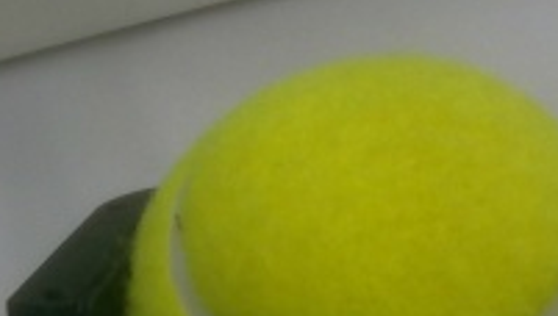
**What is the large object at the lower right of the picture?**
It is a tennis ball.

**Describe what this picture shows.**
A fuzzy yellow-green tennis ball is seen close up against a plain pale grey surface, with a dark object partly hidden behind it.

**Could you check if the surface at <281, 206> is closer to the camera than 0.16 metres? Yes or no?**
Yes

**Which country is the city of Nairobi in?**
Kenya

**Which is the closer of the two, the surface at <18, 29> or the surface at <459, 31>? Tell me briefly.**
The surface at <18, 29> is closer.

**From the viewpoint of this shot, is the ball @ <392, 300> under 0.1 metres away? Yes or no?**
Yes

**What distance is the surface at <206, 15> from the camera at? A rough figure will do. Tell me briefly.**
I'd say 0.23 metres.

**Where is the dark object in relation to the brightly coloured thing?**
It is to the left of the tennis ball and partly hidden by it.

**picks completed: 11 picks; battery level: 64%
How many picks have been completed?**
11 picks have been completed.

